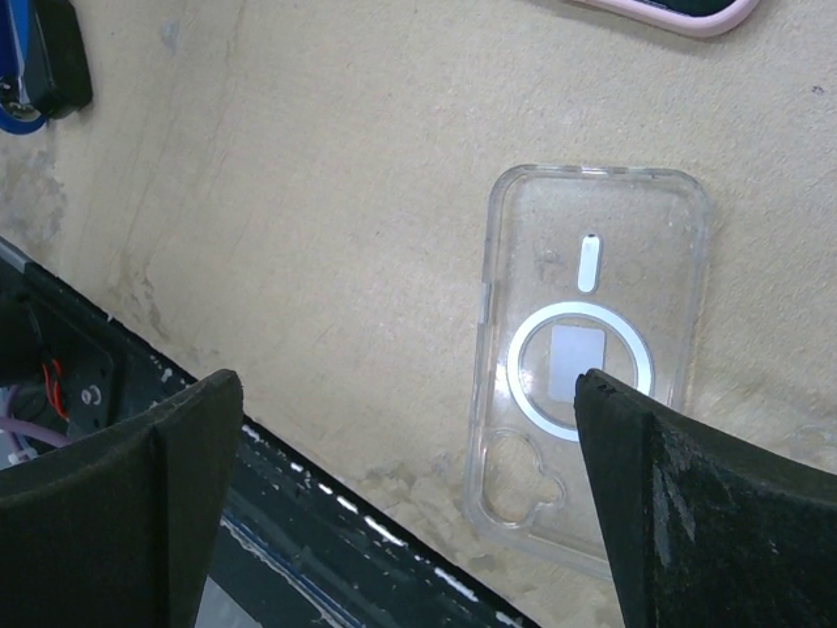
The lateral move that lines the hand up with the pink case at (699, 26) is 9 centimeters right.
